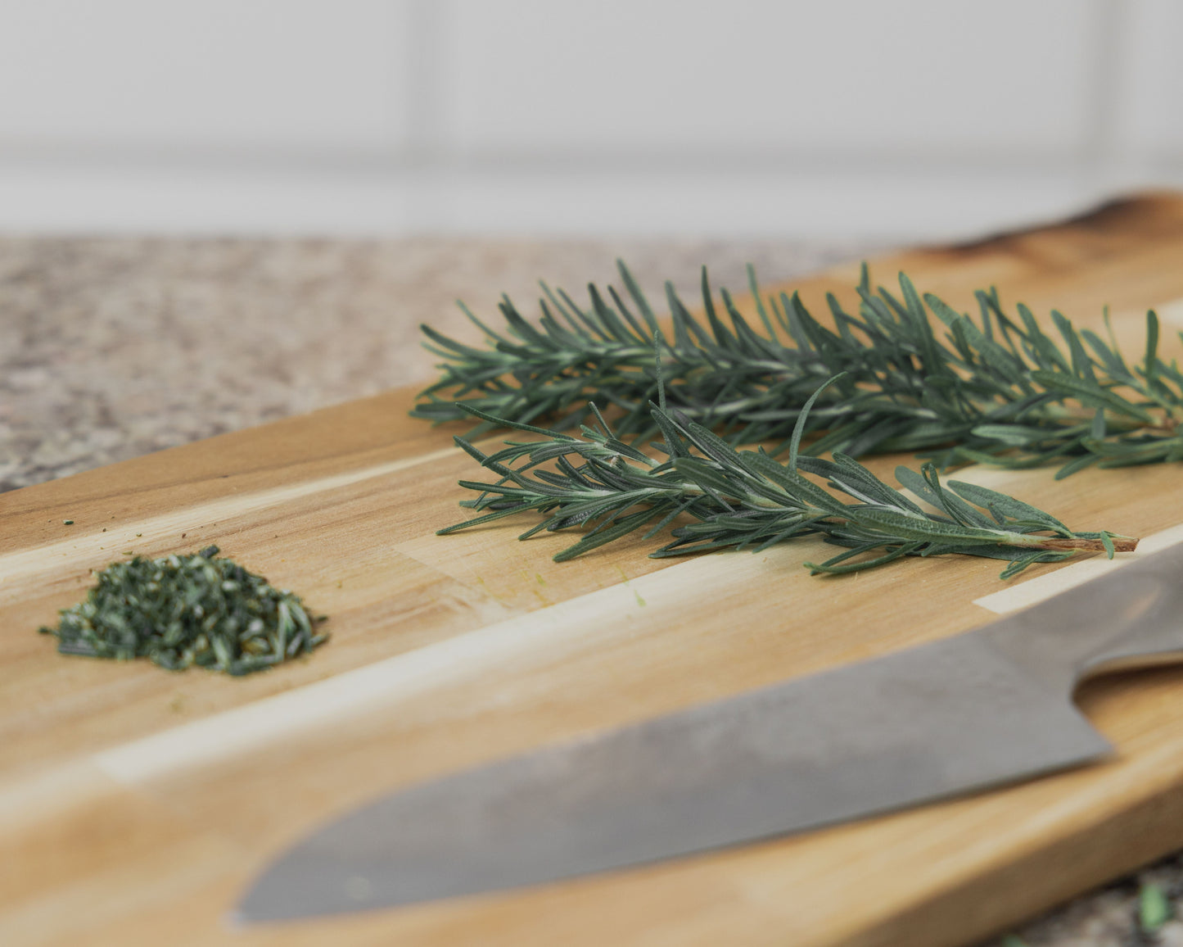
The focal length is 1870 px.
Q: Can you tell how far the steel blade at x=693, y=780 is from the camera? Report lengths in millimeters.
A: It's 312 millimeters away.
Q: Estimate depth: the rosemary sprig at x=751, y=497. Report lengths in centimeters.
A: I'd estimate 38.4 centimeters.
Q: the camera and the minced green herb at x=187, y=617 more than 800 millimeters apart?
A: no
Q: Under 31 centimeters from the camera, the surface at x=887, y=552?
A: no
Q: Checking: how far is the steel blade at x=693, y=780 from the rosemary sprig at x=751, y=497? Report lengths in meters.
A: Approximately 0.087 meters.
